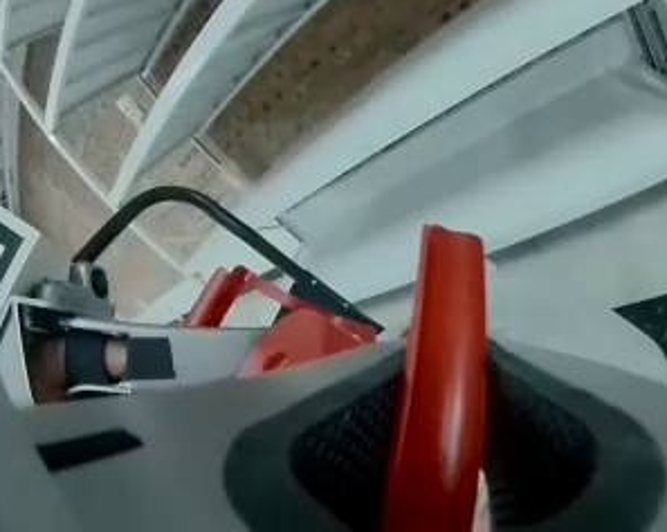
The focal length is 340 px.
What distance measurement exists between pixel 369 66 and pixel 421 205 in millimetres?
614

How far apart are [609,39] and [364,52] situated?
95.4cm

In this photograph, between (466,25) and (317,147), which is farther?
(317,147)

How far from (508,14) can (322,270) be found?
1.287 metres

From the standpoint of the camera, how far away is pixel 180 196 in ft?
1.946

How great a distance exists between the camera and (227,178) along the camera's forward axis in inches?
71.75

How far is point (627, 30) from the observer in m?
0.650

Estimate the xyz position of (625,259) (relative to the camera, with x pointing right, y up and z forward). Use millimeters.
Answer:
(718, -23, 652)

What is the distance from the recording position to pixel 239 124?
5.640 ft

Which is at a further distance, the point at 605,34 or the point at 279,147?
the point at 279,147

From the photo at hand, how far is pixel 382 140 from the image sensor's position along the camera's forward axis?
73.8 centimetres

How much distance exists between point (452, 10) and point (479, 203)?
0.723 metres

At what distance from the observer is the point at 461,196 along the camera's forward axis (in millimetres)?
1086

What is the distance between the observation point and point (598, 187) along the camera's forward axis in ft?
2.065

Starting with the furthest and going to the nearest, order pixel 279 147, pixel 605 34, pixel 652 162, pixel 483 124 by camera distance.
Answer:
pixel 279 147, pixel 483 124, pixel 605 34, pixel 652 162

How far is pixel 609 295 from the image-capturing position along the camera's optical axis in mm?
654

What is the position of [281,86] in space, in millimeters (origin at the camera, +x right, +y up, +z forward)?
(-276, 794, 1451)

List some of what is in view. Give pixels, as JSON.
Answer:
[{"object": "red handle", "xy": [439, 429]}]
